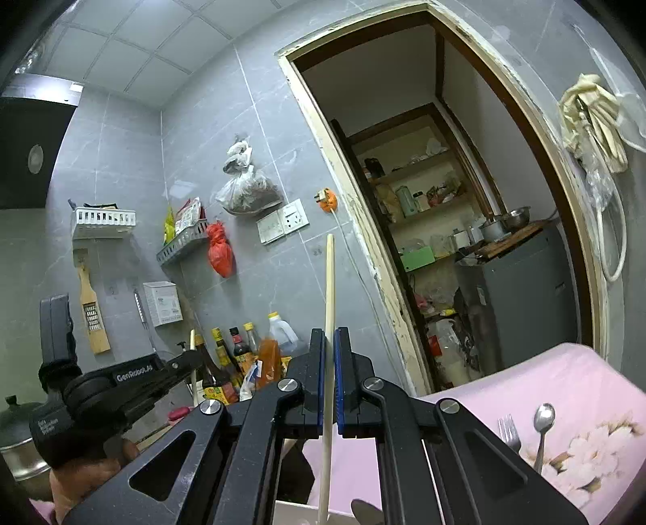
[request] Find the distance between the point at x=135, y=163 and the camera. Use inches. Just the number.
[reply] 32.4
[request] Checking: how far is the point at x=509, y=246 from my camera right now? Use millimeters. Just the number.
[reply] 852
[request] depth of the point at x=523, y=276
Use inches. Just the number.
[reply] 31.8
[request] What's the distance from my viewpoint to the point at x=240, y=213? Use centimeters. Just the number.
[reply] 72.6
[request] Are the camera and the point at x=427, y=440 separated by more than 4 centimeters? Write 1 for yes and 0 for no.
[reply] 1
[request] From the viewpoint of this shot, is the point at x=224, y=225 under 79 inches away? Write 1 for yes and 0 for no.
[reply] 1
